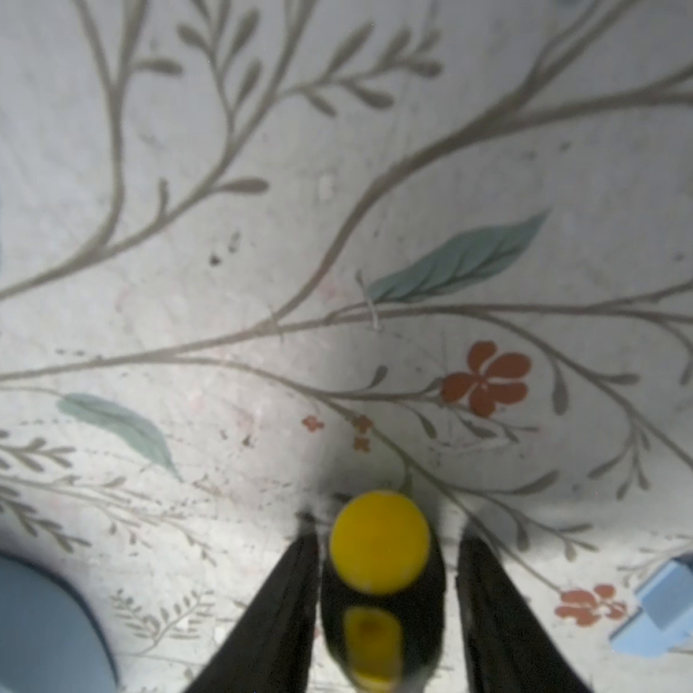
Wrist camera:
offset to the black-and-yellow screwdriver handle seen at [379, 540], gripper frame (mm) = left 3; up 21; back 11
